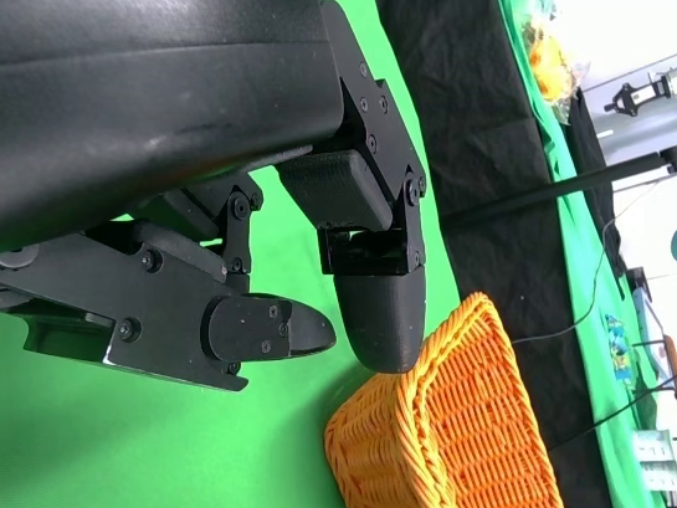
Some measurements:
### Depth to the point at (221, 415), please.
About 24.6 centimeters.

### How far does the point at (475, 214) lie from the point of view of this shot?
Depth: 80.5 centimeters.

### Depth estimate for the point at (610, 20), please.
Looks like 150.8 centimeters.

